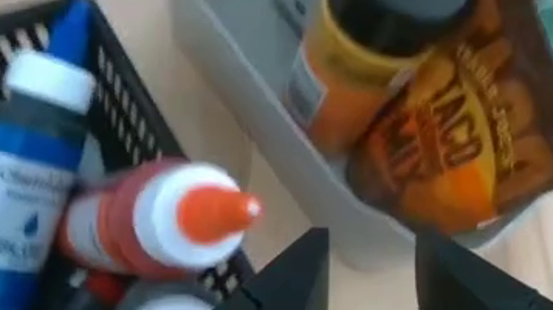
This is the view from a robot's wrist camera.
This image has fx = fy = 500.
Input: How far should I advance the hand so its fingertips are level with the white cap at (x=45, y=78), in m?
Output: approximately 0.074m
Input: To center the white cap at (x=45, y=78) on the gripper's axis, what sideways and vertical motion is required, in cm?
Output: 11.0cm to the left; 2.2cm up
